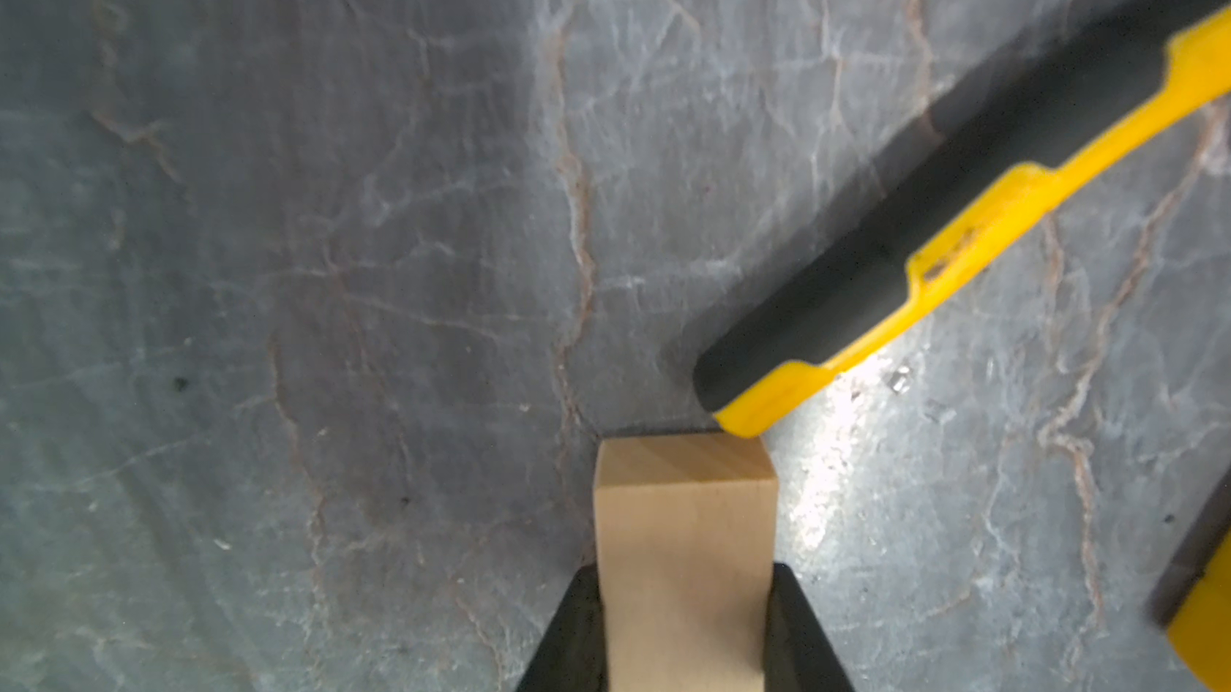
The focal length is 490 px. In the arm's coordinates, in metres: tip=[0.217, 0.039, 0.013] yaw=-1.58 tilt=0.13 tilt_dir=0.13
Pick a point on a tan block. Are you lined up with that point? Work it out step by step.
Tan block: at (683, 508)
Going straight down, the gripper lands at: (692, 604)
Gap right in the image ≈ -0.002 m
Gap up in the image ≈ 0.027 m
Image right, in the arm's axes = (cos(yaw), sin(yaw)) = (cos(-1.58), sin(-1.58)) = (-0.009, -1.000)
Image up, in the arm's axes = (-sin(yaw), cos(yaw)) = (1.000, -0.009)
Move = gap right · image right + gap up · image up = -0.002 · (-0.009, -1.000) + 0.027 · (1.000, -0.009) = (0.027, 0.002) m
New position = tip + move = (0.217, 0.039) + (0.027, 0.002) = (0.244, 0.041) m
Distance to move = √(0.027² + 0.002²) = 0.027 m
Lined up (within 0.02 m)? 0.027 ≥ 0.02, so no
